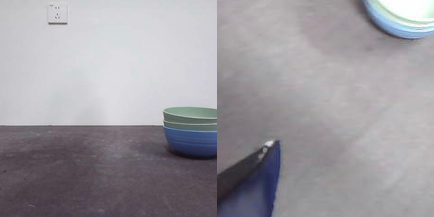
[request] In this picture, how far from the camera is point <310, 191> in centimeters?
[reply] 50.8 cm.
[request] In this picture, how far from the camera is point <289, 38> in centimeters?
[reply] 58.5 cm.
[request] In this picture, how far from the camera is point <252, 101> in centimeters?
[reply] 55.1 cm.
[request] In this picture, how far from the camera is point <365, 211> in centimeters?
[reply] 49.9 cm.
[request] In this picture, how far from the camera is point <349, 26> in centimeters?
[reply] 59.3 cm.
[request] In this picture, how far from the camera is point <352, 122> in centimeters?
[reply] 53.9 cm.
